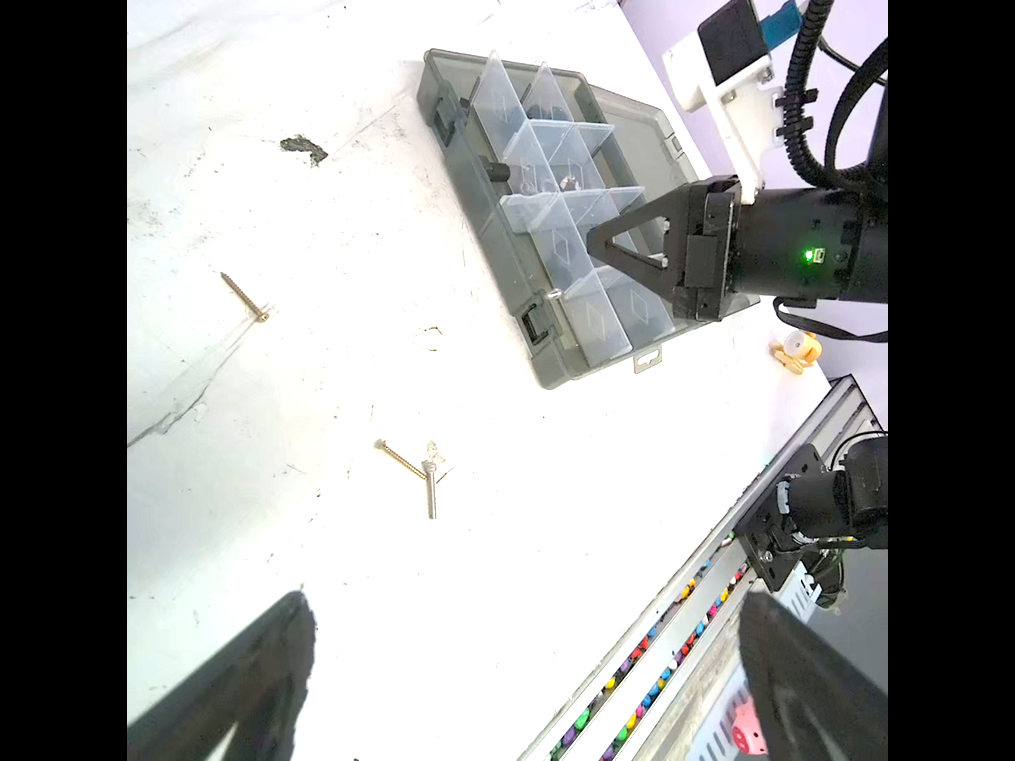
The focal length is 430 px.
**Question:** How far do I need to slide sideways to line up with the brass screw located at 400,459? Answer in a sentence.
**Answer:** The arm's lateral step to align the jaws with the brass screw located at 400,459 is 8.7 centimetres left.

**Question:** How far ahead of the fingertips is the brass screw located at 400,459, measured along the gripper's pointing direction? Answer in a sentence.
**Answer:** Counting only the direction the gripper points, the brass screw located at 400,459 is ahead of the jaw tips by 17.8 centimetres.

